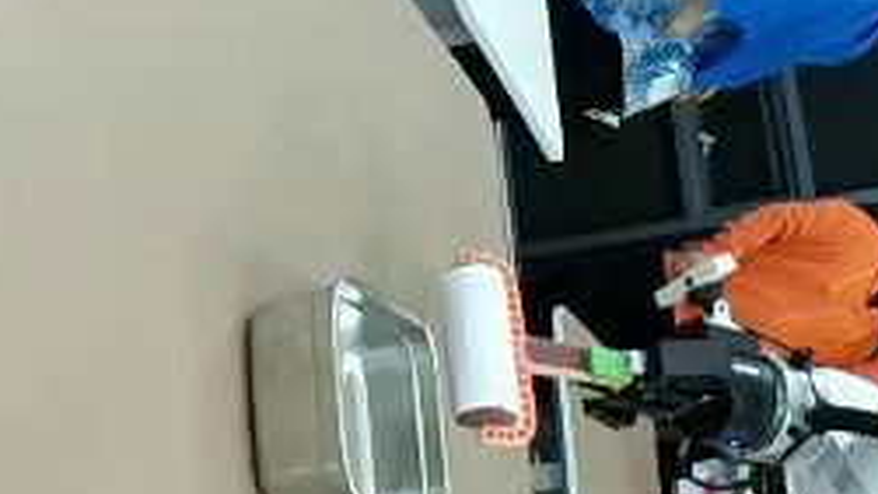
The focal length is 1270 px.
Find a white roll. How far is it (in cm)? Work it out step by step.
Location: (477, 310)
Endpoints: (474, 263), (487, 424)
Span in pixels = sqrt((487 - 474)^2 + (424 - 263)^2) = 162 px
Real span ≈ 10.7 cm
Distance = focal length * real span / span in pixels = 1270 * 10.7 / 162 = 83.9 cm
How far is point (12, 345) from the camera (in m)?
0.45
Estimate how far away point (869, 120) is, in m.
5.11
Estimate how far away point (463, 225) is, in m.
1.19
